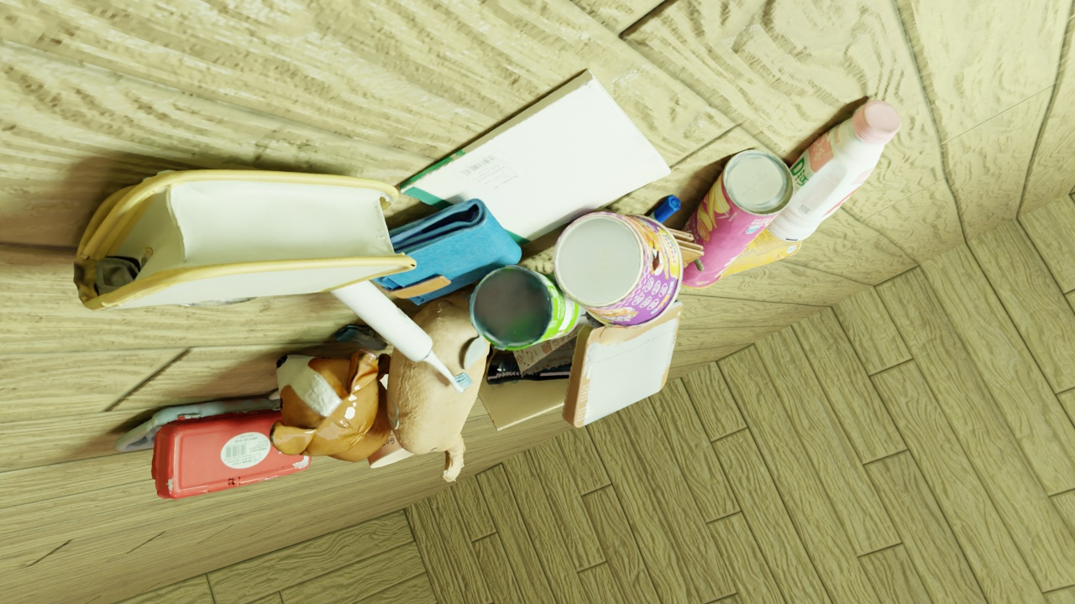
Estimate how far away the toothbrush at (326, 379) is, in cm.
88.6
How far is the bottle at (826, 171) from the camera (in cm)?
80.1
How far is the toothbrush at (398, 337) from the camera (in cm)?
63.5
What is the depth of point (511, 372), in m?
0.994
